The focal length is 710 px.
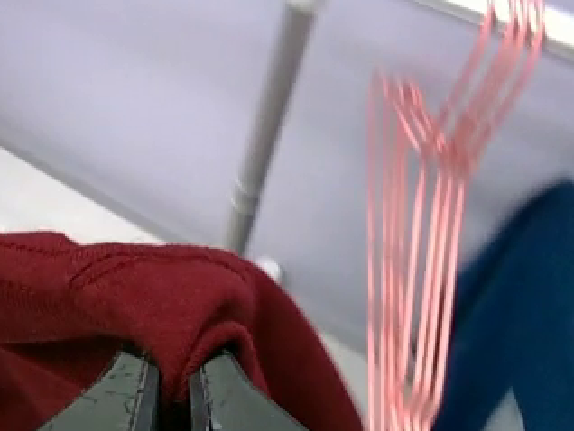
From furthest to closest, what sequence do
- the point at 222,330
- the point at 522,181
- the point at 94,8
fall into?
the point at 94,8 → the point at 522,181 → the point at 222,330

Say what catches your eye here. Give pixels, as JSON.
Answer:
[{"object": "hangers", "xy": [434, 224]}]

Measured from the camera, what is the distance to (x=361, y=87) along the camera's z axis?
26.23 inches

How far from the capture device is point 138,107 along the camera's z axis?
812 millimetres

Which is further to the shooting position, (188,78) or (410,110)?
(188,78)

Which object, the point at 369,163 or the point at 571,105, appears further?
the point at 369,163

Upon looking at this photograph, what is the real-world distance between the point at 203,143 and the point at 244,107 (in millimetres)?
79

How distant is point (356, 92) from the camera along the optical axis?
671mm

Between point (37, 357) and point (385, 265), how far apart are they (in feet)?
1.294

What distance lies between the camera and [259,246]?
834 mm

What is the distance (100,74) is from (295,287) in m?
0.338

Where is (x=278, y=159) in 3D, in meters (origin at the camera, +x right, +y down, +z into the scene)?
(-0.011, -0.058, 0.755)

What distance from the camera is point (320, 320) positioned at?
839 mm

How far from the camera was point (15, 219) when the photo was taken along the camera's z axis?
2.755 ft

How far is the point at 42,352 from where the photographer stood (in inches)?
6.40

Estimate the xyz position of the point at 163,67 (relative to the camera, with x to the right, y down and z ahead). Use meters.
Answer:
(-0.134, -0.160, 0.763)

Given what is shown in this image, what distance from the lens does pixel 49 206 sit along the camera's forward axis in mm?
869

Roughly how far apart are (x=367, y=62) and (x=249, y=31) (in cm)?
12.0
